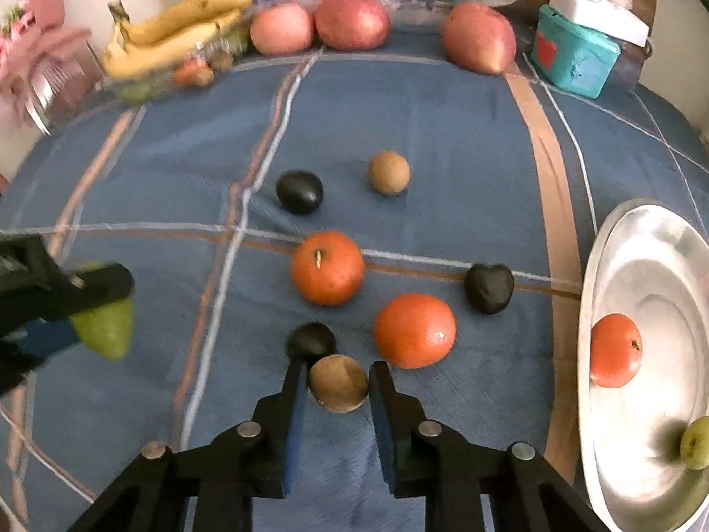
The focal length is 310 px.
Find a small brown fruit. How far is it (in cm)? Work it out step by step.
Location: (338, 384)
Opposite edges: (314, 399), (362, 368)
Apparent size = √((362 - 314)² + (399 - 368)²) = 57 px
Actual size ≈ 2.5 cm
Depth = focal length × actual size / apparent size = 310 × 2.5 / 57 = 13.6 cm
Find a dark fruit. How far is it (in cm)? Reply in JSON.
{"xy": [312, 342], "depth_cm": 14.7}
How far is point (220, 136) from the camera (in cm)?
23.7
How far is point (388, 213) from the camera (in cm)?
18.7
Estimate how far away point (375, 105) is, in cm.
22.3
